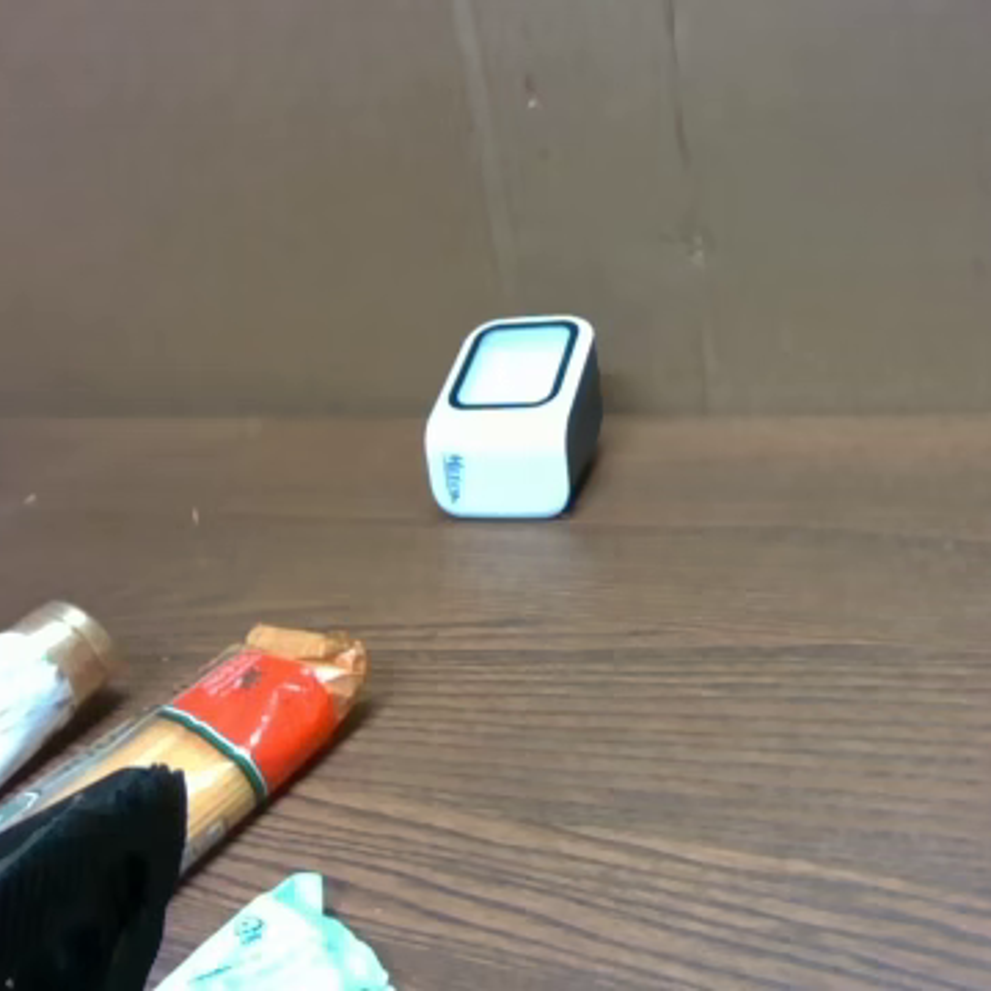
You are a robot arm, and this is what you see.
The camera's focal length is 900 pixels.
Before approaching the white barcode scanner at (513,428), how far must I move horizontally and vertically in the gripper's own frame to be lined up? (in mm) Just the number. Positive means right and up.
-57, -111

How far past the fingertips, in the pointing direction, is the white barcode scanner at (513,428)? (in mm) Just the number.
416

